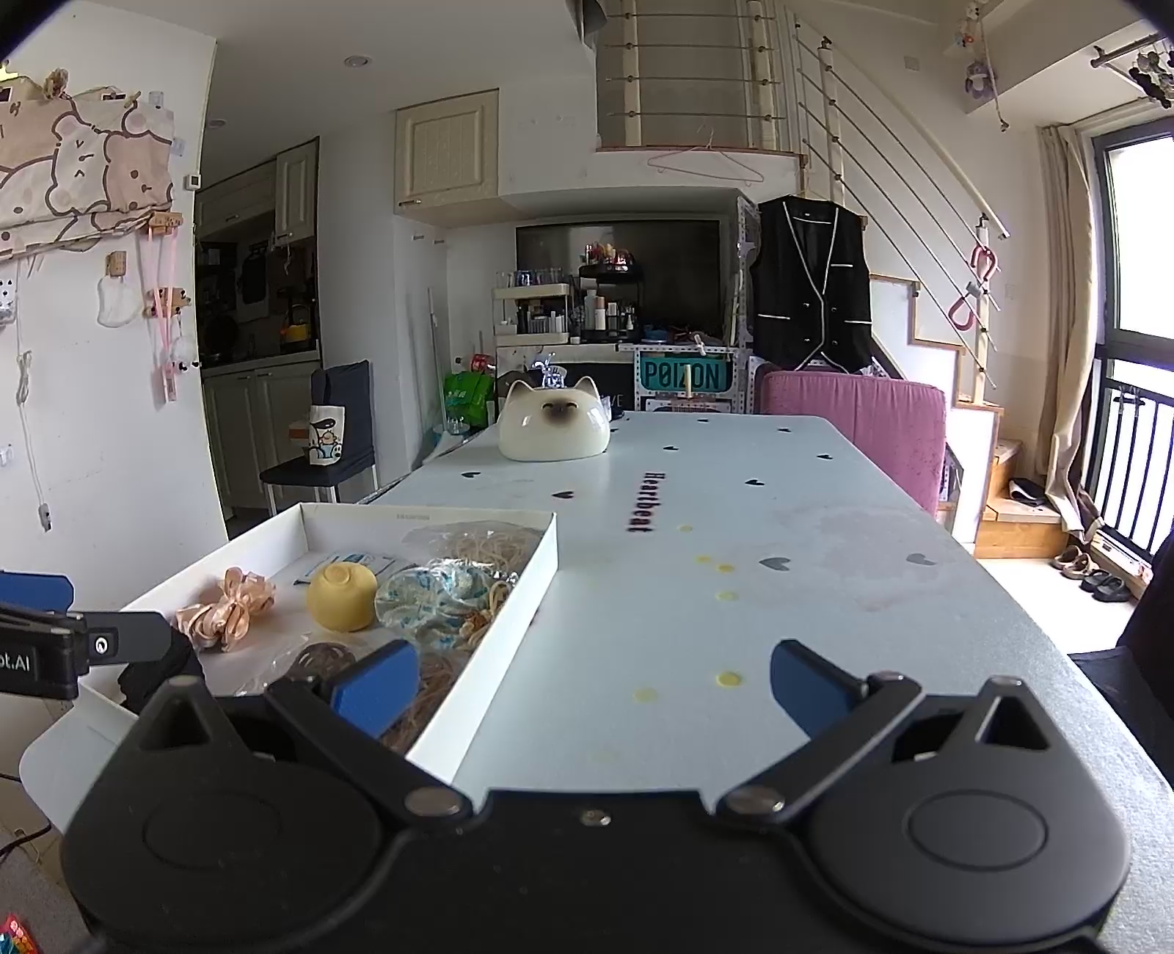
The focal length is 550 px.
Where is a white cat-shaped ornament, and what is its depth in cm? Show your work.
Pixel: (548, 422)
Opposite edges: (498, 423), (607, 417)
Span in pixels = √((607 - 498)² + (423 - 417)²) = 109 px
Actual span ≈ 16.9 cm
Depth = focal length · actual span / span in pixels = 550 · 16.9 / 109 = 85.3 cm
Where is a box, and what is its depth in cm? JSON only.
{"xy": [287, 544], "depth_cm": 46.9}
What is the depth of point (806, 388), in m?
1.82
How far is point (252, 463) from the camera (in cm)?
247.4
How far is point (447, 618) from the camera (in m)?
0.32
